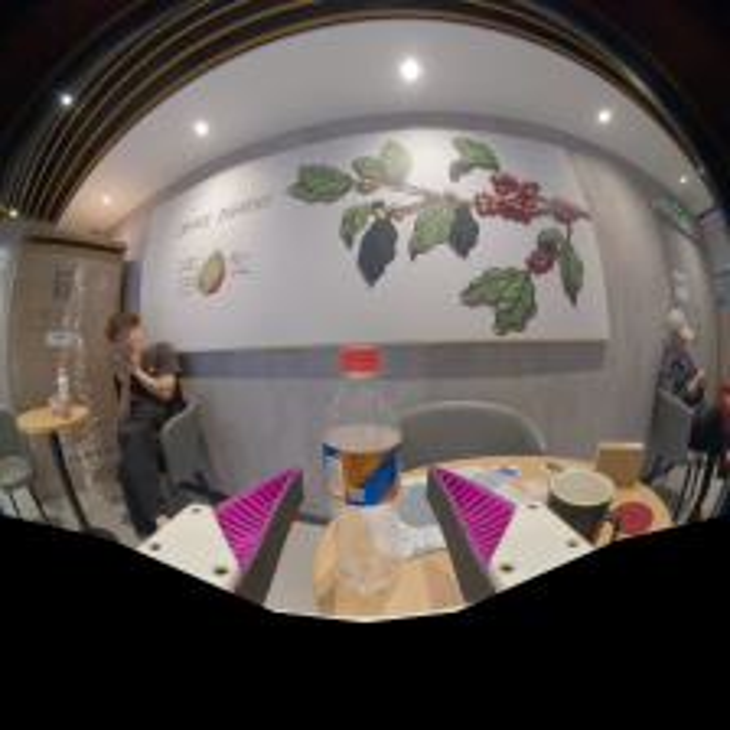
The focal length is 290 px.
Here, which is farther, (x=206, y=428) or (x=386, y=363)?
(x=206, y=428)

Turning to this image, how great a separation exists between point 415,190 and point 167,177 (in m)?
1.93

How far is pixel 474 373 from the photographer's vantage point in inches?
50.61

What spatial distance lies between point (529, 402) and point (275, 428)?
53.13 inches

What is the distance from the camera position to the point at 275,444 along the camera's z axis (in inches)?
59.50

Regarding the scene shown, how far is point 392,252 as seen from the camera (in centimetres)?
126.0

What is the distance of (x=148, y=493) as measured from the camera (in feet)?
2.56

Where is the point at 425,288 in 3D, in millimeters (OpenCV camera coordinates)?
(274, -342, 1249)

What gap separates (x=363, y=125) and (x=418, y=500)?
1.80 m

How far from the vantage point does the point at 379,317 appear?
1.30m

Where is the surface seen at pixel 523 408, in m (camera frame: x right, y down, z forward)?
(0.785, 0.226, 1.252)

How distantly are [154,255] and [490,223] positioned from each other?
2.17m

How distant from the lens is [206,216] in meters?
1.43

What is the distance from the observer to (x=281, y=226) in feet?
4.41

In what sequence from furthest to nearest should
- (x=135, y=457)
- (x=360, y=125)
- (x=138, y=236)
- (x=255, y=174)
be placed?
(x=138, y=236)
(x=255, y=174)
(x=360, y=125)
(x=135, y=457)

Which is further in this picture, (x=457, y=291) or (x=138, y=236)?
(x=138, y=236)

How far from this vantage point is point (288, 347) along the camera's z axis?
139.5 cm

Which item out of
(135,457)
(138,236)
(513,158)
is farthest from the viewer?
(138,236)

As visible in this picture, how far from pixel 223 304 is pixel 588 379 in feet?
6.72

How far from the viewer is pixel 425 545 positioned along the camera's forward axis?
301 mm

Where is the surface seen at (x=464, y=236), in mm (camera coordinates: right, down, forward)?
(467, -599, 1192)

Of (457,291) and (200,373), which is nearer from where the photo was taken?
(457,291)

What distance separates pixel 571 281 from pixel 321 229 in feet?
4.28
